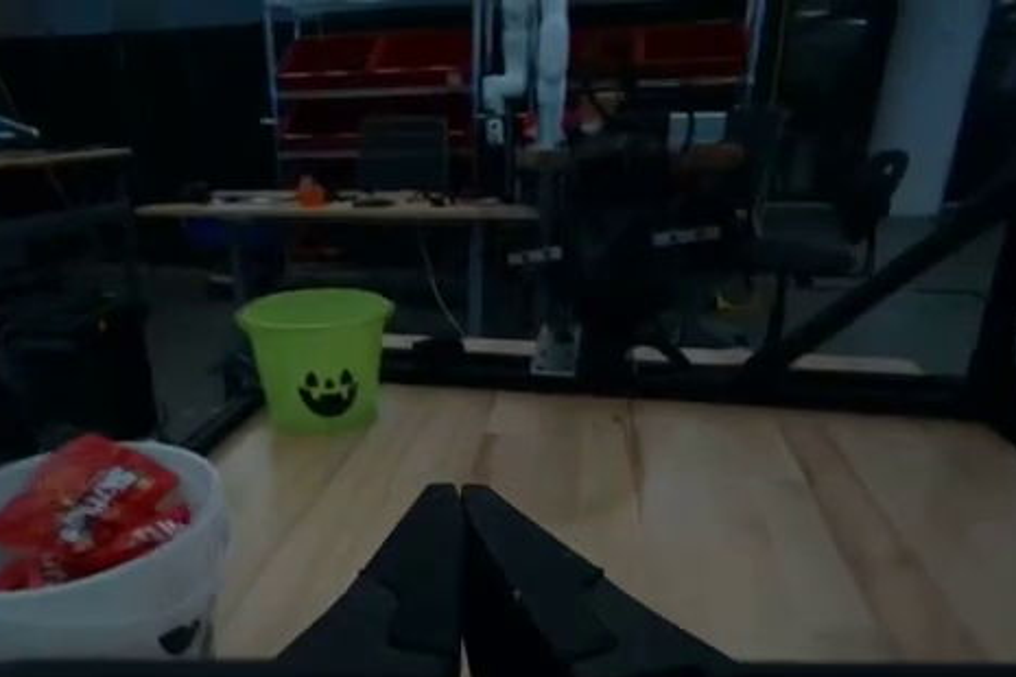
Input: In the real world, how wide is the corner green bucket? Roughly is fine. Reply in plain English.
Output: Close to 12 cm.
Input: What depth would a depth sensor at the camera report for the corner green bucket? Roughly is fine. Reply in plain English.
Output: 66 cm.
